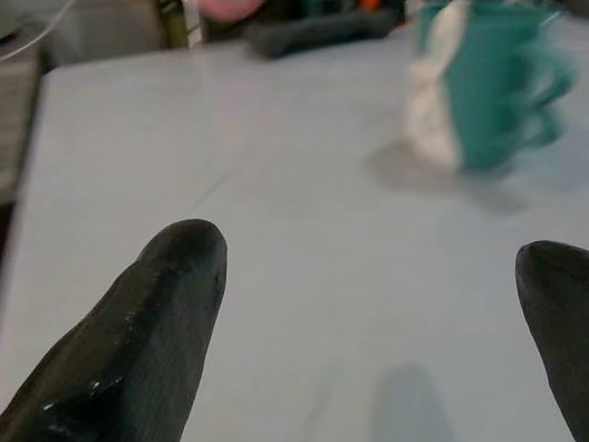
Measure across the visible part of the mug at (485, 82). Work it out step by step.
Real size ≈ 9.1 cm
Edge pixels: (412, 78), (570, 88)
Size in pixels = √((570 − 412)² + (88 − 78)²) = 158 px
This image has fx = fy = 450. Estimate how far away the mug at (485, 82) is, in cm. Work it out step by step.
Depth = focal length × real size / size in pixels = 450 × 9.1 / 158 = 25.9 cm
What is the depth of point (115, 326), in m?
0.062
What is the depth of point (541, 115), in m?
0.243
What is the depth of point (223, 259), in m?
0.103
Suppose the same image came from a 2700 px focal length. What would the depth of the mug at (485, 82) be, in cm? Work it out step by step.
Depth = focal length × real size / size in pixels = 2700 × 9.1 / 158 = 155.5 cm
